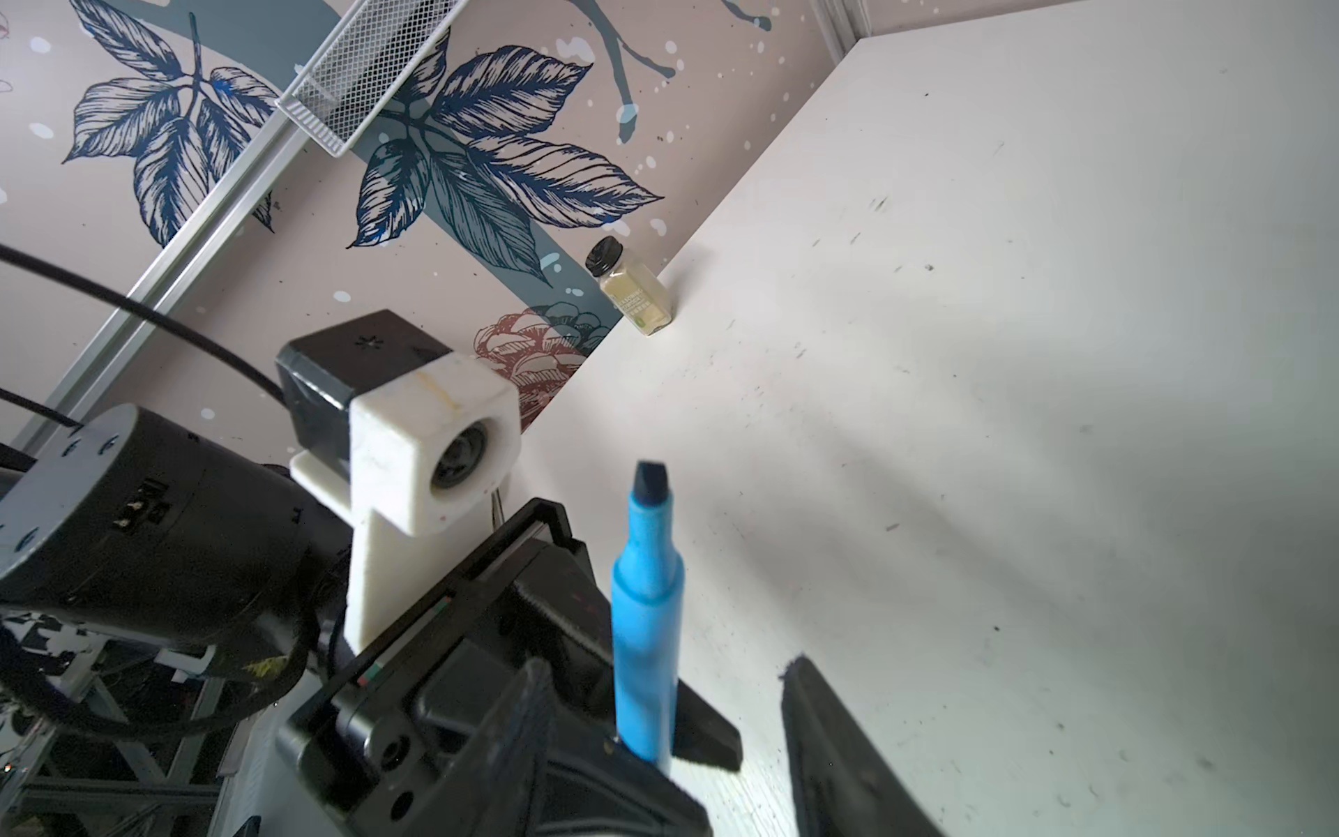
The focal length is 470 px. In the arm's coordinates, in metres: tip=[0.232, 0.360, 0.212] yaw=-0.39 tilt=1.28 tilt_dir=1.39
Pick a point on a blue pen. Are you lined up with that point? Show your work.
Blue pen: pixel (648, 568)
Going straight down, the gripper lands at: (662, 679)
Gap right in the picture: about 0.011 m (as if seen from straight overhead; perspective puts the point's pixel left of the landing spot)
Gap up in the picture: about 0.012 m
Picture right, in the arm's axes = (cos(yaw), sin(yaw)) = (cos(-0.39), sin(-0.39)) = (0.925, -0.380)
Picture up, in the arm's axes = (-sin(yaw), cos(yaw)) = (0.380, 0.925)
Move = gap right * picture right + gap up * picture up = 0.011 * (0.925, -0.380) + 0.012 * (0.380, 0.925) = (0.015, 0.007) m
Goal = tip + move = (0.232, 0.360) + (0.015, 0.007) = (0.247, 0.367) m
Length of the move = sqrt(0.015^2 + 0.007^2) = 0.017 m
Lined up (within 0.02 m)? 0.017 < 0.02, so yes
